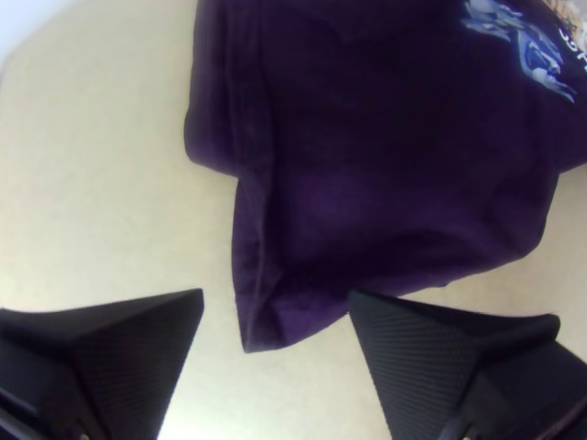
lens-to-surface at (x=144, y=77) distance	17.8 centimeters
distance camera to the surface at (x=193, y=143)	16.4 centimeters
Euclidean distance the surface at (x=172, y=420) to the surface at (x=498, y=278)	25.1 centimeters
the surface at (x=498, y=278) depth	16.5 centimeters
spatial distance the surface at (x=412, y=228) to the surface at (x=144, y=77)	22.2 centimeters
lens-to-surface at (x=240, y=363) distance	14.9 centimeters
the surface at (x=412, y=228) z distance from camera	16.0 centimeters
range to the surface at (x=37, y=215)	15.6 centimeters
